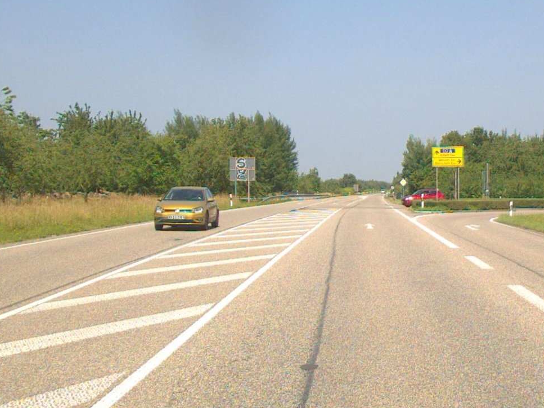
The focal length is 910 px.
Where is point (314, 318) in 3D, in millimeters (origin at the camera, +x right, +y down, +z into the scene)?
(494, 1254, 10525)

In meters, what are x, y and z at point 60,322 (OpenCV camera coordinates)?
(-2.32, 1.24, 10.44)

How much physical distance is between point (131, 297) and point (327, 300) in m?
2.63

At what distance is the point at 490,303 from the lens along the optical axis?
11776mm

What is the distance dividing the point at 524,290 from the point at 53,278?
7518mm

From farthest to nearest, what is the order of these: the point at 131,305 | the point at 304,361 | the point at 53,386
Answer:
the point at 131,305 > the point at 304,361 > the point at 53,386

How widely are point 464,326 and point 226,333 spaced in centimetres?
262

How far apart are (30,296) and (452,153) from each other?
5243 centimetres

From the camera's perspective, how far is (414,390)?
264 inches

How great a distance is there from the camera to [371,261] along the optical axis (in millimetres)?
18135

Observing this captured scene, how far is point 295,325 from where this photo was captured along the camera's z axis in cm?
1004

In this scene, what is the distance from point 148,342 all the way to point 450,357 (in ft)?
9.63

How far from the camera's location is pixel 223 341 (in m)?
9.01

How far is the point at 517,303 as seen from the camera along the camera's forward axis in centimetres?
1169

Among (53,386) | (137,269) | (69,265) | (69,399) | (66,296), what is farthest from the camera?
(69,265)

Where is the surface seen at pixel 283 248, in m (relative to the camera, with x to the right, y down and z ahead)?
(0.28, 1.02, 22.09)

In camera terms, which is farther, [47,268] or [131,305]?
[47,268]

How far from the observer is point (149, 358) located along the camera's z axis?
8.20 meters

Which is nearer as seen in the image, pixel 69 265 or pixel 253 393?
pixel 253 393

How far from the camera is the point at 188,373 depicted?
7.49 meters

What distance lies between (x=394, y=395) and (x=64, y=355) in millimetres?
3239

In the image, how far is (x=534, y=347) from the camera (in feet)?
28.3
